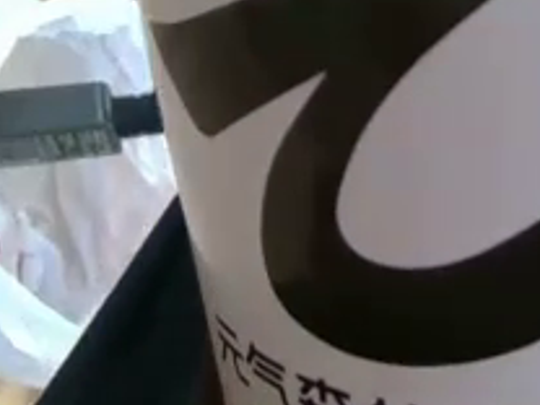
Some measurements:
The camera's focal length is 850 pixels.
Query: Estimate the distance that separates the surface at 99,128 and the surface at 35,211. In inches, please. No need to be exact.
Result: 7 inches
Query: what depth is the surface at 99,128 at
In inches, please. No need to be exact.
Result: 26 inches
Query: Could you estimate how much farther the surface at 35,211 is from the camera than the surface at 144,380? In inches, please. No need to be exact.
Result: 28 inches
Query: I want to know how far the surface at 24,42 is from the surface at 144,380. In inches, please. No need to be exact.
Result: 25 inches
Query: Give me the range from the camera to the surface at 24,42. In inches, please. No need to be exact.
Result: 27 inches
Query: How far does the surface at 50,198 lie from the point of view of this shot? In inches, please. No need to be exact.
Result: 32 inches
